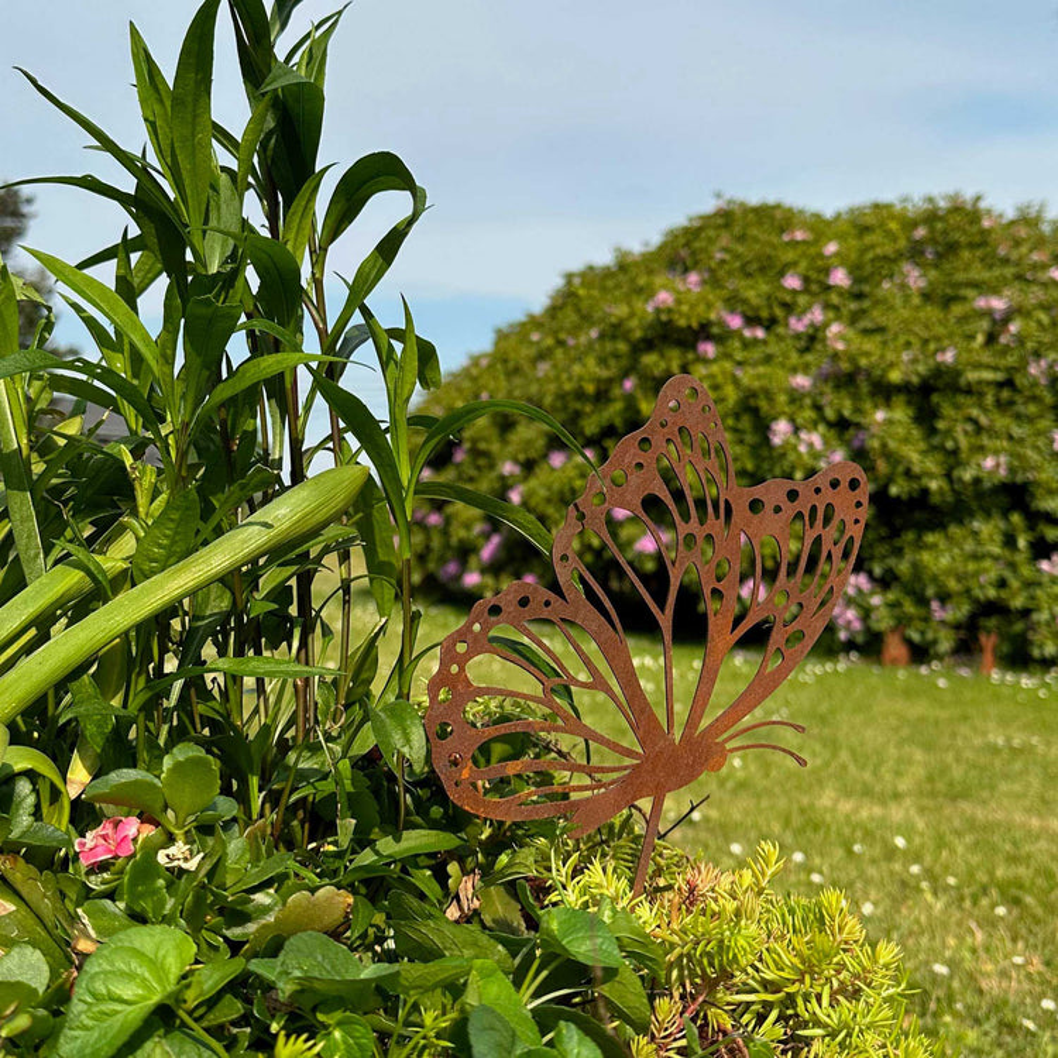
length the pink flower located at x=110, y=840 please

about 1.5 inches

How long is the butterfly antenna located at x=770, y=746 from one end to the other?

about 1.7 inches

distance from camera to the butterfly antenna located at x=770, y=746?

about 34.2 inches

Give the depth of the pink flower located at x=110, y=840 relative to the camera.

about 30.6 inches

